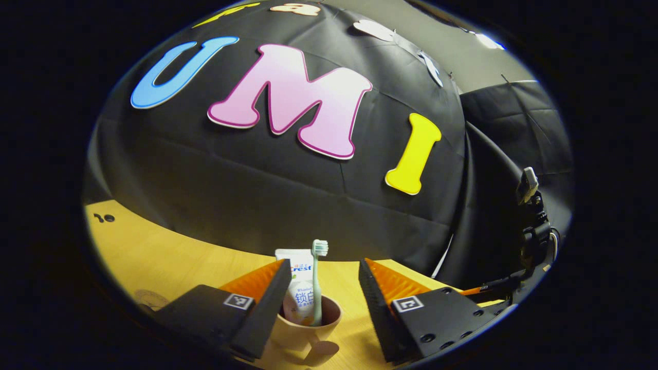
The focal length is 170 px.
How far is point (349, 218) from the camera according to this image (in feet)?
1.497

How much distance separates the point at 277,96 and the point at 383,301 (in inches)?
16.51

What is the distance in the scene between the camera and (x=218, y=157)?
0.966 feet

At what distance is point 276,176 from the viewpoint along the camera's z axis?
1.173ft

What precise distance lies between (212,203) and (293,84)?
0.373m

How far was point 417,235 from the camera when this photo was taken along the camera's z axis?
0.578 m

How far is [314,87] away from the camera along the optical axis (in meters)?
0.333

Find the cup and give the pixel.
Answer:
(303,334)

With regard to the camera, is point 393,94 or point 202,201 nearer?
point 202,201

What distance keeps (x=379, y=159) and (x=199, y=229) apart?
545mm

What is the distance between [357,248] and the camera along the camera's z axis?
0.494 metres

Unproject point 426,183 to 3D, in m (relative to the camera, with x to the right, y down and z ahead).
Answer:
(0.364, -0.025, 0.539)

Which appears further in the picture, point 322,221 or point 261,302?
point 322,221

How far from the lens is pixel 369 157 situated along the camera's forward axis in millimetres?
437

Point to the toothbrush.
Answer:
(317, 282)

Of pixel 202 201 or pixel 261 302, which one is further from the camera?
pixel 202 201

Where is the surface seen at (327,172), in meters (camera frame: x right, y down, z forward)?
(-0.004, -0.047, 0.402)

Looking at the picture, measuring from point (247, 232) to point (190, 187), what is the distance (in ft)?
0.627

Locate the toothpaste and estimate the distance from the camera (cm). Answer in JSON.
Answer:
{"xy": [300, 293], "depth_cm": 14.5}

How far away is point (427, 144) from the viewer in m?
0.506
